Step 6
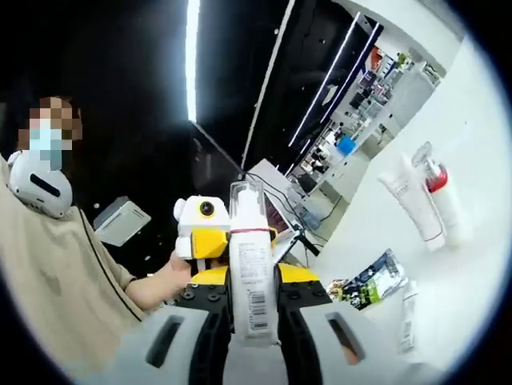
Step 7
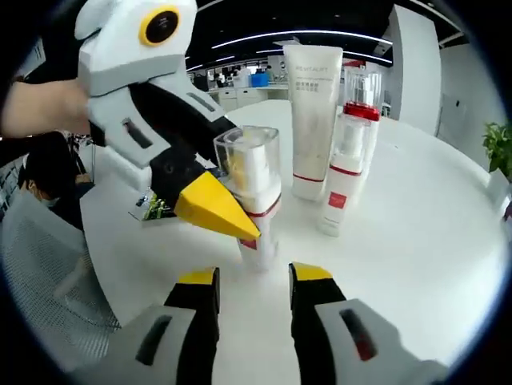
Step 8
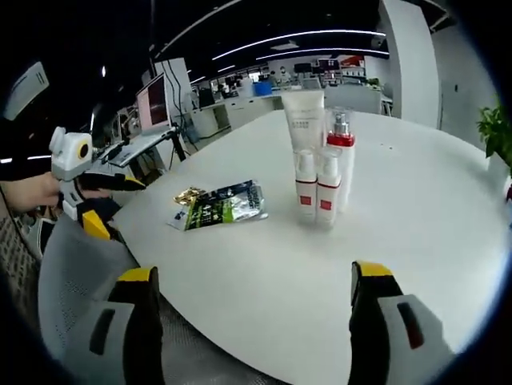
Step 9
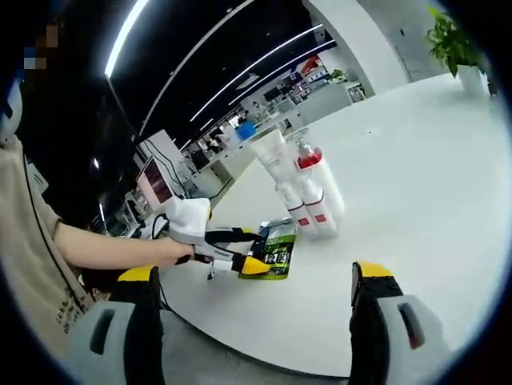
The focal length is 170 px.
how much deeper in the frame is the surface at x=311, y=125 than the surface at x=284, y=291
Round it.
0.7 meters.
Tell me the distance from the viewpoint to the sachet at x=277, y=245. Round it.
0.3 meters.
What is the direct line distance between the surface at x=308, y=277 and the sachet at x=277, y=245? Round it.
0.1 meters.
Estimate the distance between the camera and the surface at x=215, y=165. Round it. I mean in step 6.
0.7 meters.
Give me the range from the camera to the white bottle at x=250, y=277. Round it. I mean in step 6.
0.1 meters.
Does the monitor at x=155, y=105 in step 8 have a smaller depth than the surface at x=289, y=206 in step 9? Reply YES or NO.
NO.
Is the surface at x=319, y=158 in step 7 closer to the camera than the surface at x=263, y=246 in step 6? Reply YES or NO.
NO.
